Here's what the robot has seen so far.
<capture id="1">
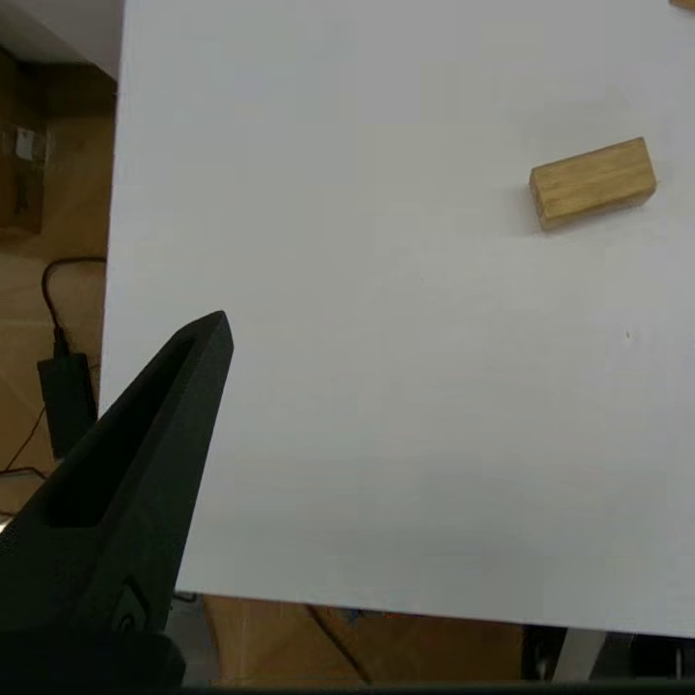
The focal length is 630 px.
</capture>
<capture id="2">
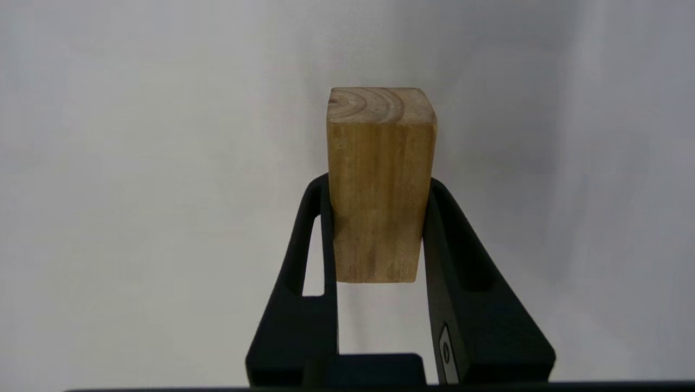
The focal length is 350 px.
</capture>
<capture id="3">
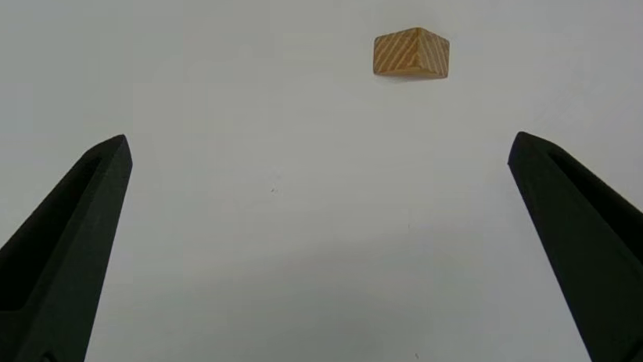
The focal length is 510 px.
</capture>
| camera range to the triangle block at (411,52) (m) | 0.31 |
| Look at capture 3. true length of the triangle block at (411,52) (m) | 0.05 |
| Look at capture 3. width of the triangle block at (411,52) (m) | 0.03 |
